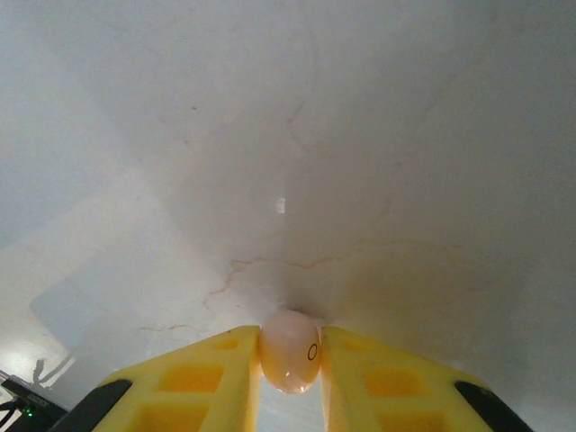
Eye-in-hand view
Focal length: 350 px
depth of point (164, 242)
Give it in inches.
4

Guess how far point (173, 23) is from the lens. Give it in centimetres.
6

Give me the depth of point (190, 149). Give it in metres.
0.08

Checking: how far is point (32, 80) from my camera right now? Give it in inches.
3

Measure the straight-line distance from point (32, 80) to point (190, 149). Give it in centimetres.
5

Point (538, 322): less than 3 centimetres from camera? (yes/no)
no

